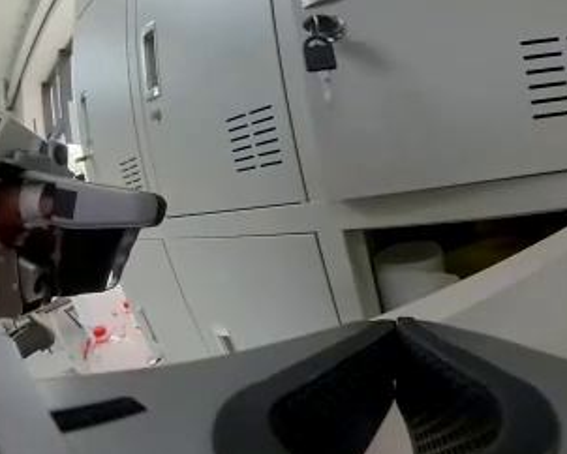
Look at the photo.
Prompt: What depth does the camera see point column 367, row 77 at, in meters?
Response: 0.189

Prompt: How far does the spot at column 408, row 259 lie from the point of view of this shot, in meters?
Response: 0.339

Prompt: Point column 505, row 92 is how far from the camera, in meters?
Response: 0.137

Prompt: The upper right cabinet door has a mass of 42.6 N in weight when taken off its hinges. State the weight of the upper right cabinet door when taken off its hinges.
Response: The upper right cabinet door weighs 42.6 N when taken off its hinges.

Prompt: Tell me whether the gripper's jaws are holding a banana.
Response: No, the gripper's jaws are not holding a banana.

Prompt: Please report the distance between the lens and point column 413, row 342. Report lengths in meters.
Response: 0.089

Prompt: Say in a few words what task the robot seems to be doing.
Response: Opening or closing a cabinet

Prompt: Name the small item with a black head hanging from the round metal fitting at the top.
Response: A key in a lock

